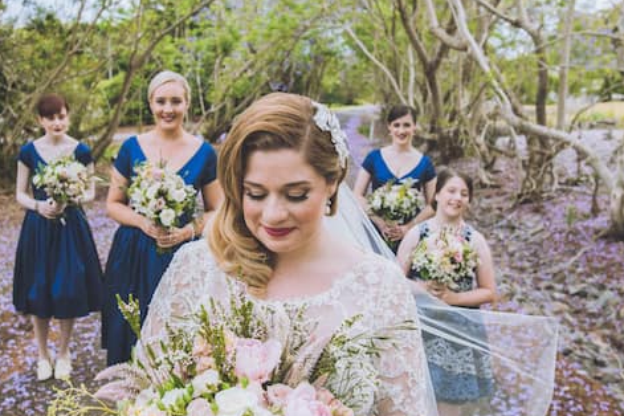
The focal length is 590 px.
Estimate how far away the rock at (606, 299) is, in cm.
722.5
